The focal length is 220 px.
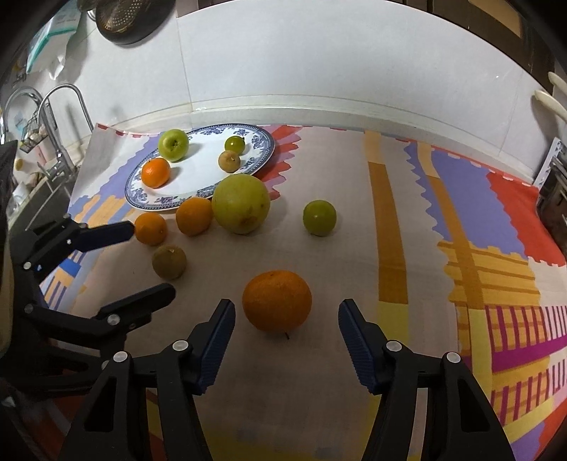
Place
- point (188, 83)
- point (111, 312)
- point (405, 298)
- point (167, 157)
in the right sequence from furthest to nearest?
point (188, 83), point (167, 157), point (405, 298), point (111, 312)

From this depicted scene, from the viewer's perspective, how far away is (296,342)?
0.130 metres

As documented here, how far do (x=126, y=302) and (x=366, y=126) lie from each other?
35.8 centimetres

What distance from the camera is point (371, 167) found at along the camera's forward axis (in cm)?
25.2

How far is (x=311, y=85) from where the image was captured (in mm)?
269

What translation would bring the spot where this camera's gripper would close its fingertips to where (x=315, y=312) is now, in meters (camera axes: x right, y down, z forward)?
(0.019, 0.010, 0.013)

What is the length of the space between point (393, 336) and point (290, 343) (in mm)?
71

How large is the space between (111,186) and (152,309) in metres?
0.302

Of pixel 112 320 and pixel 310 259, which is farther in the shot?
pixel 310 259

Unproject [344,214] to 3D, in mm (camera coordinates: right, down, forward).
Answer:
(54, -28, 200)

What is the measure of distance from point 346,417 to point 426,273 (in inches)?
5.03

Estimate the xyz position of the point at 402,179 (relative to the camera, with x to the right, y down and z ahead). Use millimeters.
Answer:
(144, -80, 237)

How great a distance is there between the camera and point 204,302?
0.149m

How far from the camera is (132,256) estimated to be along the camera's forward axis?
17.6cm

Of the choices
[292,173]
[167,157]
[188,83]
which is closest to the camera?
[292,173]

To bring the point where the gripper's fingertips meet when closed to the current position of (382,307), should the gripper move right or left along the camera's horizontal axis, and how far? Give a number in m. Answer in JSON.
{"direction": "right", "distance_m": 0.067}

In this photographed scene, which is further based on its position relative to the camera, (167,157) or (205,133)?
(205,133)

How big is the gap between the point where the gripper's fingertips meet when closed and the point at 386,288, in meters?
0.077

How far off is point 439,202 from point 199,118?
0.403 m

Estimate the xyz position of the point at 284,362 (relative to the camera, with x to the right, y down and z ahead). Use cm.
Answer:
(-0.2, 7.4, 12.1)

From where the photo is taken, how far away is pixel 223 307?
0.105 meters

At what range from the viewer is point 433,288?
0.479 feet

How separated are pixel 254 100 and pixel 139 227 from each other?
0.897 ft

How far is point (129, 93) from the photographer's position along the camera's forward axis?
0.295 meters

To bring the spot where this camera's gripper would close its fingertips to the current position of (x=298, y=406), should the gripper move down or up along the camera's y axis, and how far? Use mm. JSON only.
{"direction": "down", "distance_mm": 59}

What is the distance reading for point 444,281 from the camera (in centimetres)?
14.9

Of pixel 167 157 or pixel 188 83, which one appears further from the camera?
pixel 188 83
